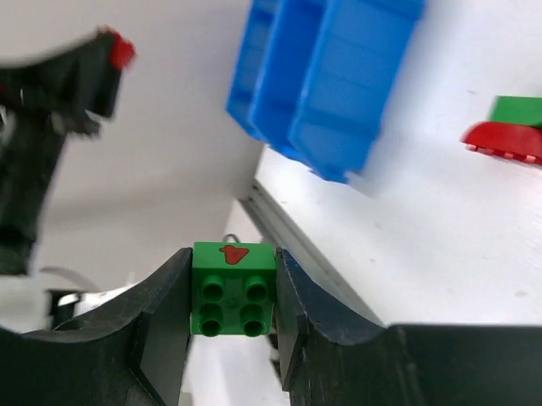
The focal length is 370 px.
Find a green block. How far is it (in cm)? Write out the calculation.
Location: (233, 273)
Opposite edges: (232, 333), (234, 244)
Span in pixels = sqrt((234 - 232)^2 + (333 - 244)^2) = 89 px
True span: about 3.4 cm
Distance from the camera = focal length * true span / span in pixels = 370 * 3.4 / 89 = 14.1 cm
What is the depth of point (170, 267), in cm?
11.9
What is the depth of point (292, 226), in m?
0.61
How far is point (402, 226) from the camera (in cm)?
38.4
